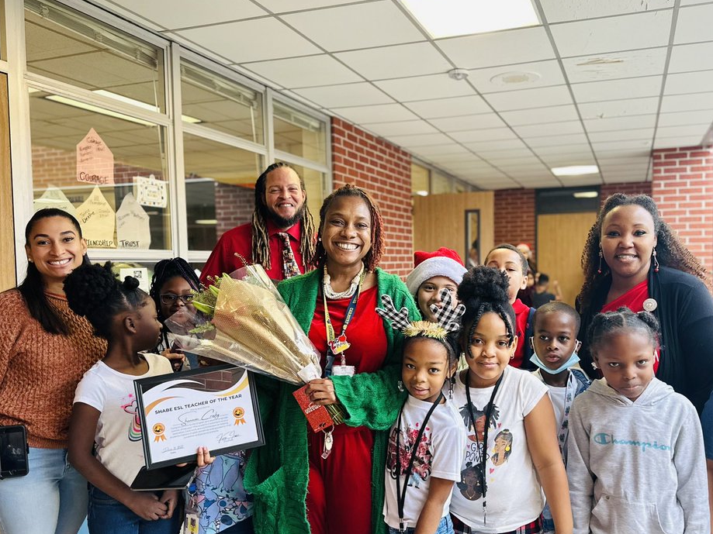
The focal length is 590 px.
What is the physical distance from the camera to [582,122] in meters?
5.49

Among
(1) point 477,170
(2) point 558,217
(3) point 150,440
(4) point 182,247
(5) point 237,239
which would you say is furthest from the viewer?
(2) point 558,217

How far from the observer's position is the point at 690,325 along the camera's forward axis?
70.3 inches

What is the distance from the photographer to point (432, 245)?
7.18m

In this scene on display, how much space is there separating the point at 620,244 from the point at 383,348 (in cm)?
83

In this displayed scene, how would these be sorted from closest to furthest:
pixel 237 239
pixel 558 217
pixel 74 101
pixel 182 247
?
pixel 237 239 < pixel 74 101 < pixel 182 247 < pixel 558 217

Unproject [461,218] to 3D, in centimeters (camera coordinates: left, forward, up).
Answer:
(-127, 714, 58)

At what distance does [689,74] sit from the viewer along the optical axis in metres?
4.06

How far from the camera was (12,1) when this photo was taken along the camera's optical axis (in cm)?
279

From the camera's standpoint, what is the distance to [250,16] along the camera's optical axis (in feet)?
10.5

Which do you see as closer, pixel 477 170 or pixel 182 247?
pixel 182 247

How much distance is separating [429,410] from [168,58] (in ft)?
9.63

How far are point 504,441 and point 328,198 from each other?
0.88m

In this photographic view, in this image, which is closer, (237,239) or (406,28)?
(237,239)

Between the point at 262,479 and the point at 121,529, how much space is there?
1.50 ft

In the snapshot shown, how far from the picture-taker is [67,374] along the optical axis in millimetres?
1911

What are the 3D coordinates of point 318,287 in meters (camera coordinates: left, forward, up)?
(0.12, 1.84, -0.06)

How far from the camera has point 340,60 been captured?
386cm

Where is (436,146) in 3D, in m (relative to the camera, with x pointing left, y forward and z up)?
(-0.88, 6.49, 1.31)

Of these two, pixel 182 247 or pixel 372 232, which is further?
pixel 182 247

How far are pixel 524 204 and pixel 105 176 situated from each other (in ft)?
28.1

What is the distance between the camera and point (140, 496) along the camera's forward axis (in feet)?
5.80

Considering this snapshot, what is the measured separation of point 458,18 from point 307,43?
0.91 metres
